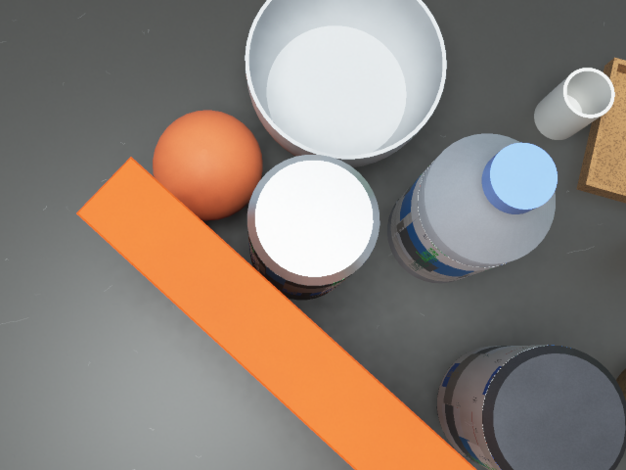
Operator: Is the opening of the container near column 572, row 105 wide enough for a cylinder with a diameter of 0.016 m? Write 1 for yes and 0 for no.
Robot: 1
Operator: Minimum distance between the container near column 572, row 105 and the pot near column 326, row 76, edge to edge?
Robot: 0.075 m
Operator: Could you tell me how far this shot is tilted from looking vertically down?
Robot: 9 degrees
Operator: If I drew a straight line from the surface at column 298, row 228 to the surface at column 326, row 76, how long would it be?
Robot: 0.167 m
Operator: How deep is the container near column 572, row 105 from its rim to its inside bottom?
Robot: 0.043 m
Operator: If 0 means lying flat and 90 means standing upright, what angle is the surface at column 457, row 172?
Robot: 58 degrees
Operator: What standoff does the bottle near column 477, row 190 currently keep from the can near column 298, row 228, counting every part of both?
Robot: 0.023 m
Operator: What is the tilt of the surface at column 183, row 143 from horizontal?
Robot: 24 degrees
